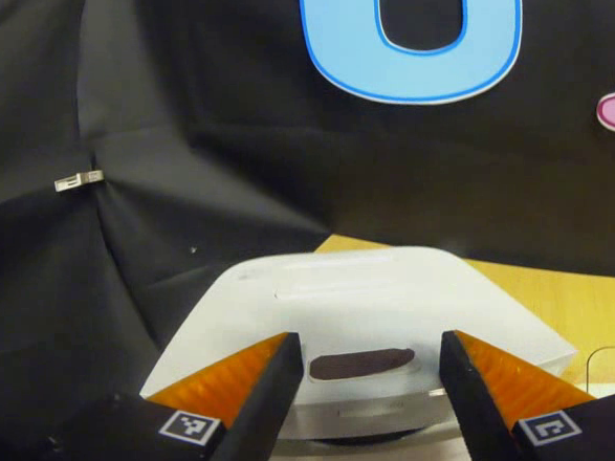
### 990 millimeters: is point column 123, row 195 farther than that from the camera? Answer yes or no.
No.

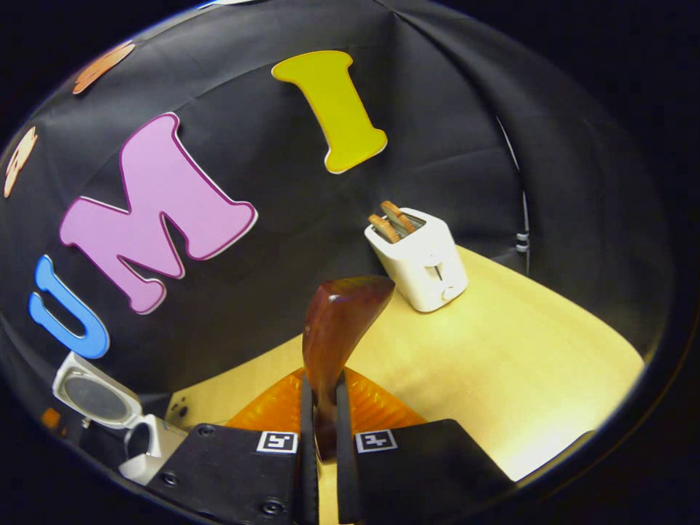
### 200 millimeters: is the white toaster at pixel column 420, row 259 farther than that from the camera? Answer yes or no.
Yes.

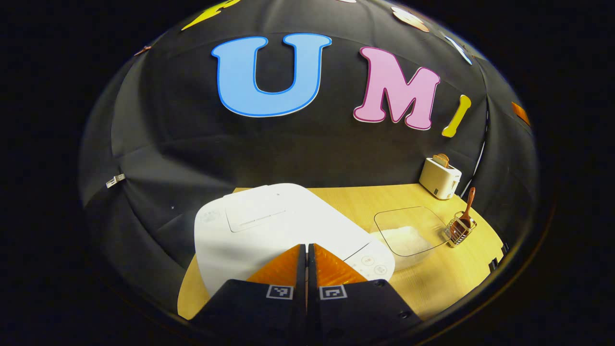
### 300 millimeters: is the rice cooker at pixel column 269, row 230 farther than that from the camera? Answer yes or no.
No.

